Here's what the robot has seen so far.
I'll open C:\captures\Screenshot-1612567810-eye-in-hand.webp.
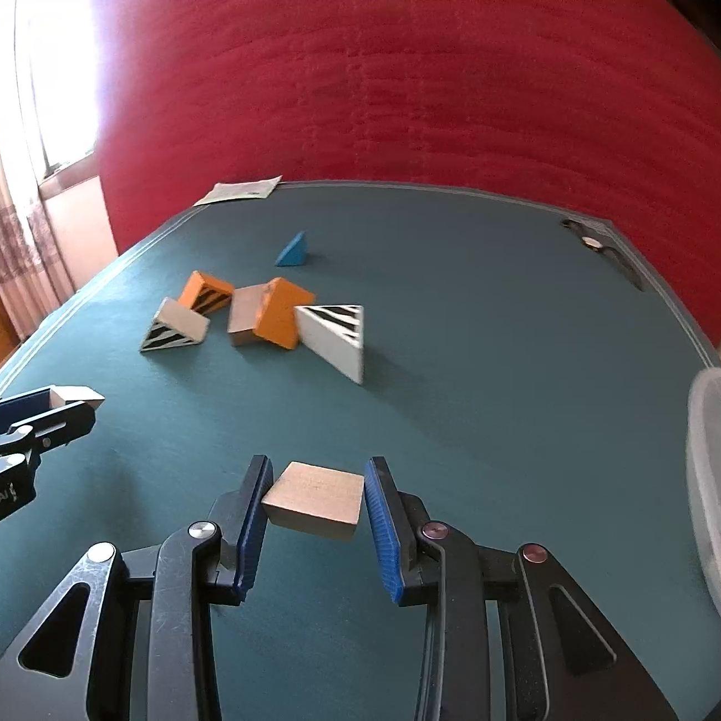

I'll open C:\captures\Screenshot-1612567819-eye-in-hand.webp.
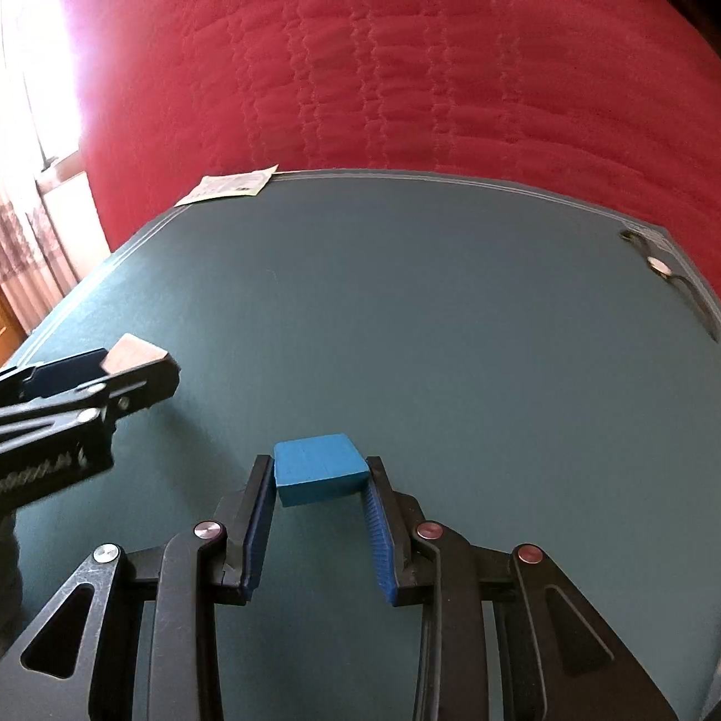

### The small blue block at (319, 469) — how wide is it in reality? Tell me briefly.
About 3.0 cm.

